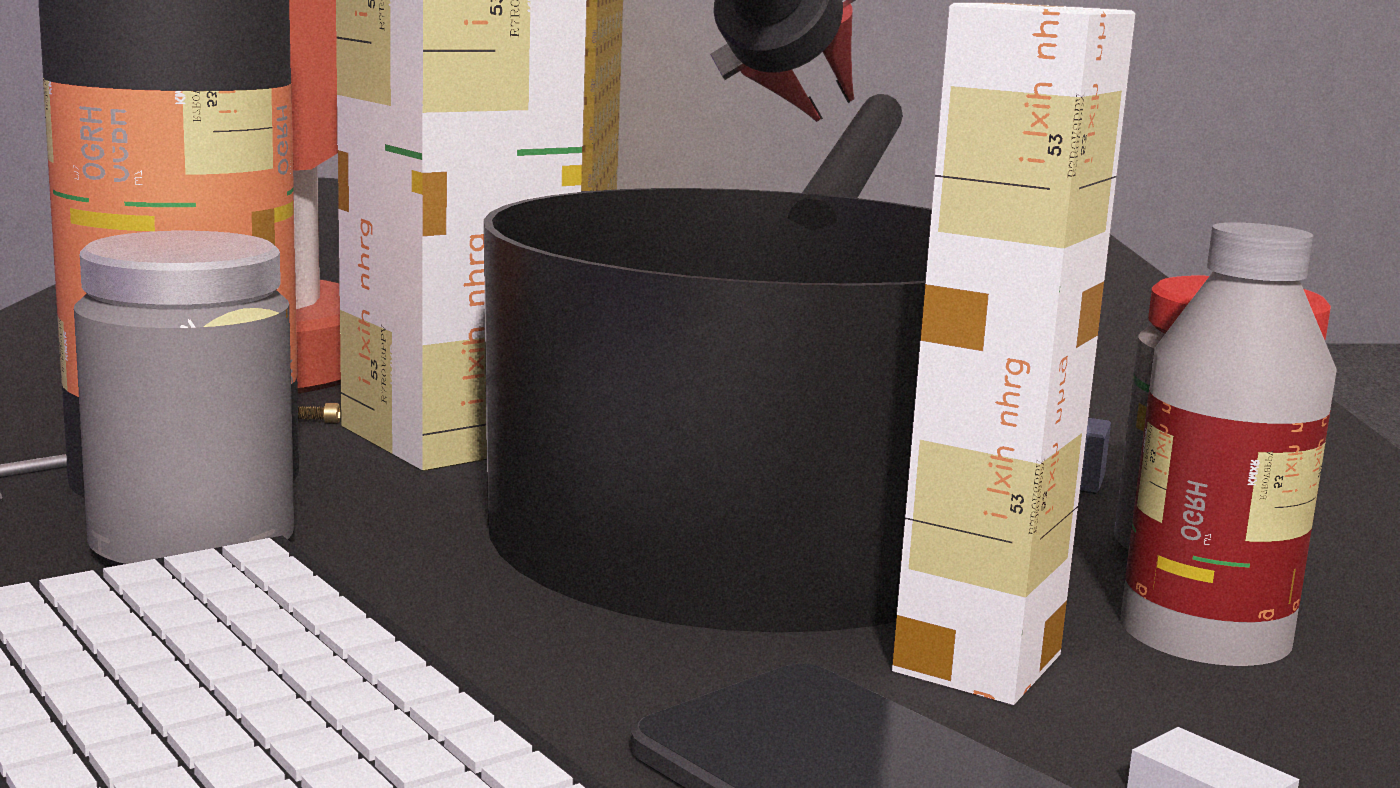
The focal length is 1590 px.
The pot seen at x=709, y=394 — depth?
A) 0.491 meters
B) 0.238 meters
A
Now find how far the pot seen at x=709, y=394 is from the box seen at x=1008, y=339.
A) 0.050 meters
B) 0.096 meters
B
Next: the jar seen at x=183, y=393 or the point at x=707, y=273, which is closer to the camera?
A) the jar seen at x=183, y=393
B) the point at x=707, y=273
A
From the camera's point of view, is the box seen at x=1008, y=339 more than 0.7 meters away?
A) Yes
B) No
B
